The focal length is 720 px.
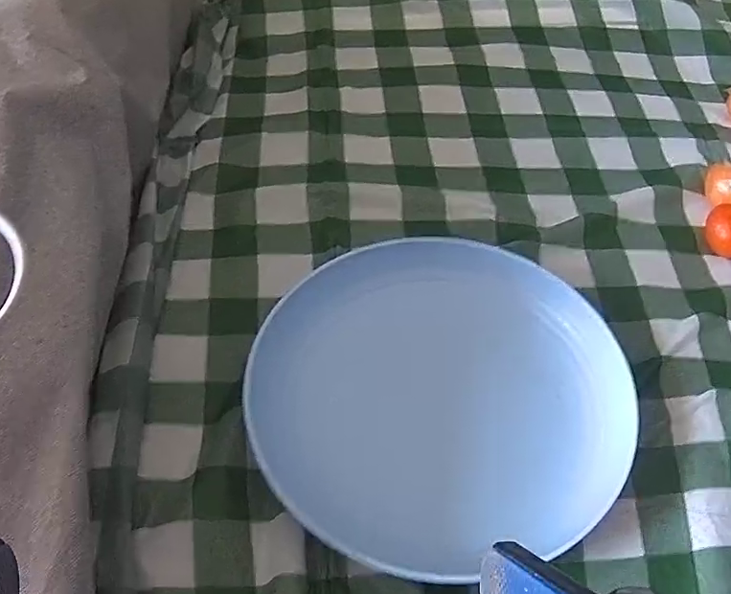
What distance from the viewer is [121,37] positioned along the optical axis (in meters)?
0.39

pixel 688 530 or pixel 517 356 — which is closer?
pixel 688 530

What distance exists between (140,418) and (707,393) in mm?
313

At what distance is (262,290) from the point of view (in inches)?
16.32

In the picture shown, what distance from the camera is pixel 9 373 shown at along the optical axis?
0.24m

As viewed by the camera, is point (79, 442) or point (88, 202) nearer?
point (79, 442)

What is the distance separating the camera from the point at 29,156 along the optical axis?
302 mm

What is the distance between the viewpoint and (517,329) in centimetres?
38.9

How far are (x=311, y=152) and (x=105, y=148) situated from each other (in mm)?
167

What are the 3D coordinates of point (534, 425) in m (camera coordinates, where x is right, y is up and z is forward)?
(0.088, -0.064, 0.355)

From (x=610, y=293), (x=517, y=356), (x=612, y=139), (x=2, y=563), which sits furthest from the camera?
(x=612, y=139)

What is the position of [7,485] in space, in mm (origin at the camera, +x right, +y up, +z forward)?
(-129, -67, 229)

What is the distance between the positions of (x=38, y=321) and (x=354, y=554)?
16.4 cm

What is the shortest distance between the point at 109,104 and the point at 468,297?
0.23 metres

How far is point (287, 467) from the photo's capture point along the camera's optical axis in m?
0.32

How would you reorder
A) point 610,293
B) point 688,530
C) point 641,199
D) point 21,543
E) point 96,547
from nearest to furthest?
point 21,543, point 96,547, point 688,530, point 610,293, point 641,199

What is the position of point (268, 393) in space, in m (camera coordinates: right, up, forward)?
(-0.047, -0.047, 0.347)

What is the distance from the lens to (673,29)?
579mm

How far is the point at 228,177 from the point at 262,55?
0.16 metres

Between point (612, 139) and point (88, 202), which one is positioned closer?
point (88, 202)

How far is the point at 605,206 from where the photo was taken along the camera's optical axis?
1.543 ft

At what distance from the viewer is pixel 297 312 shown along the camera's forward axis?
1.241ft

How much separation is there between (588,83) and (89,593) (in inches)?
20.37
